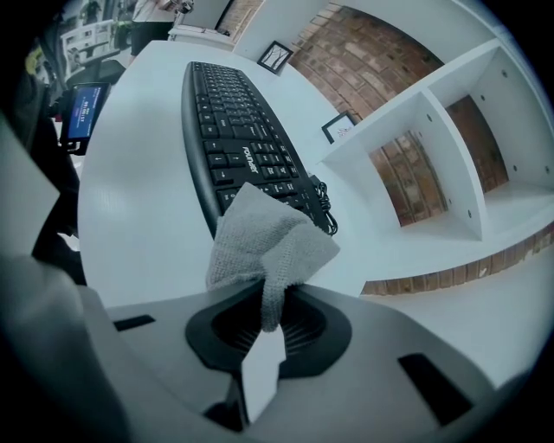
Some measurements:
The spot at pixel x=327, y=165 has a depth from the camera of 11.1 in.
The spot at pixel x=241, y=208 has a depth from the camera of 4.9 in.
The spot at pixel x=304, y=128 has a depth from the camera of 12.3 in.
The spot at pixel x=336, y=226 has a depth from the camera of 7.4 in.
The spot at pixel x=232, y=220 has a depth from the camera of 4.7 in.
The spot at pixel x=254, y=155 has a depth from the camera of 5.8 in.
